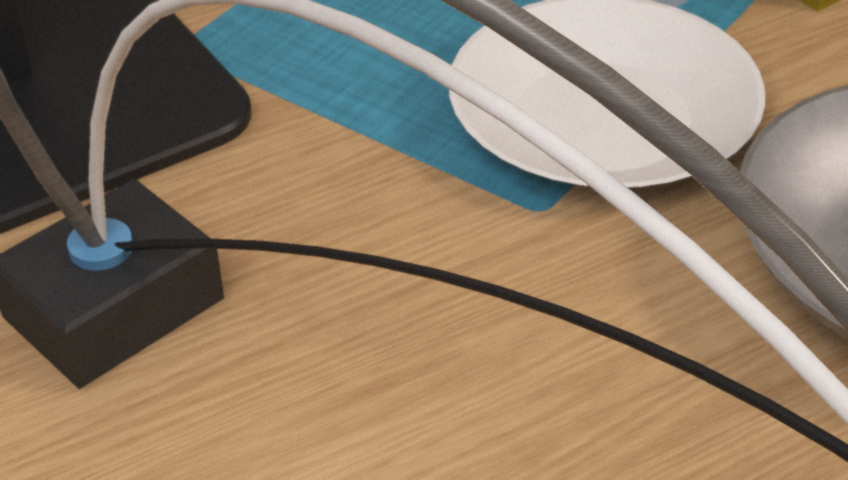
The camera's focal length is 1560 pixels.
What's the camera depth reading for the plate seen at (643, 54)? Approx. 77.1 cm.
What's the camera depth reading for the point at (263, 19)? Approx. 81.2 cm.
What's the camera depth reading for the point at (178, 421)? Approx. 61.3 cm.
